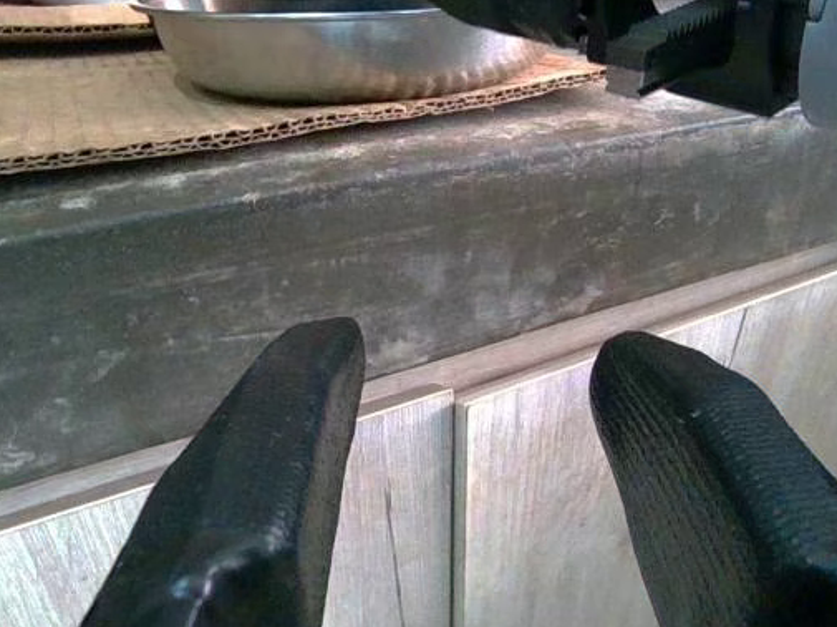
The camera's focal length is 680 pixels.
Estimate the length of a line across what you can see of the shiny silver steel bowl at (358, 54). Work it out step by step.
True size ≈ 13.3 cm
Edges: (162, 38), (522, 68)
Size in pixels = √((522 - 162)² + (68 - 38)²) = 361 px
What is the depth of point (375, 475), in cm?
25.3
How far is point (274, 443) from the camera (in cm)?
6.7
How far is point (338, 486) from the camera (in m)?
0.082
